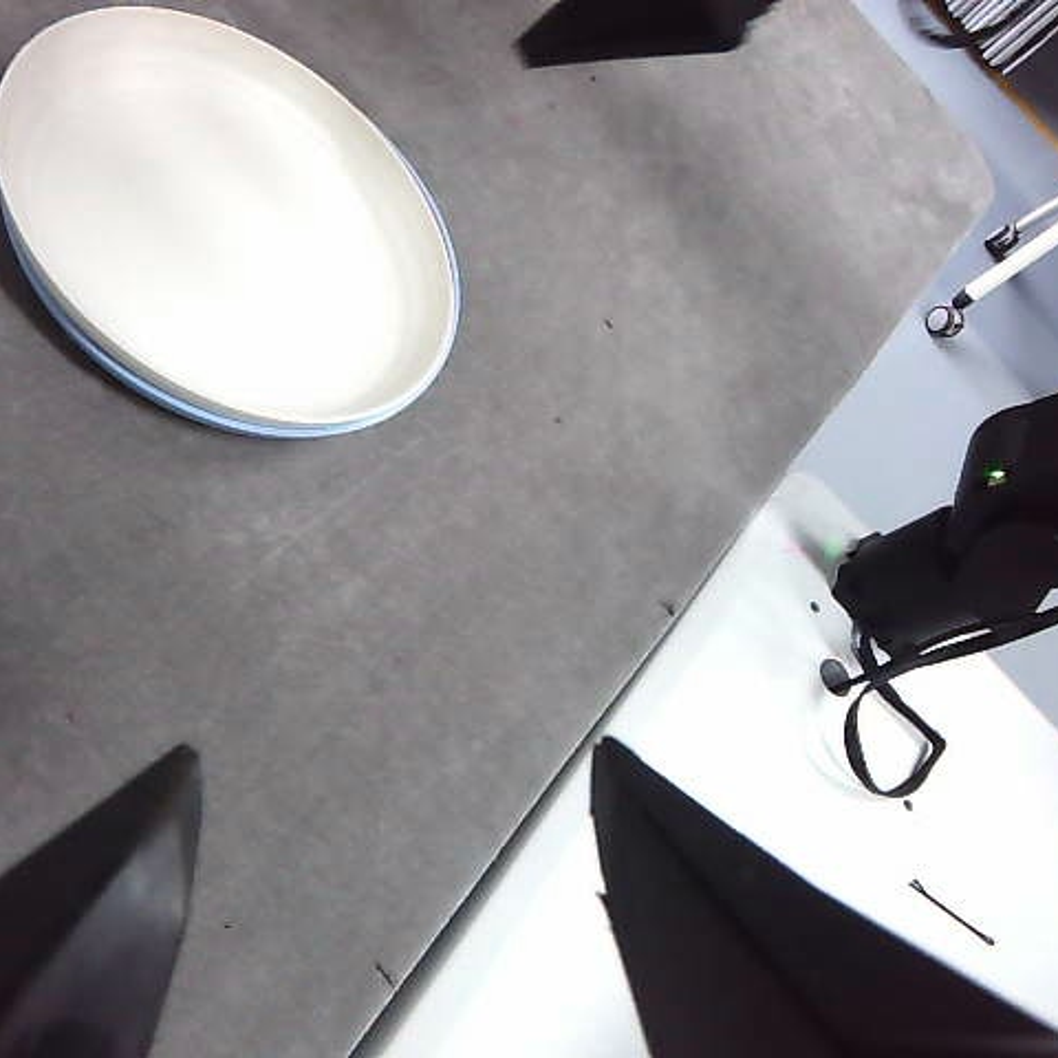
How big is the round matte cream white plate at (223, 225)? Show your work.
Physical span ~ 20.4 cm
Edges: (32, 40), (400, 408)
Span in the image = sqrt((400 - 32)**2 + (408 - 40)**2) = 520 px
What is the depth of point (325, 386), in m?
0.435
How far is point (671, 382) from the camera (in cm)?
54.8
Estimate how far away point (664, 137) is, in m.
0.637
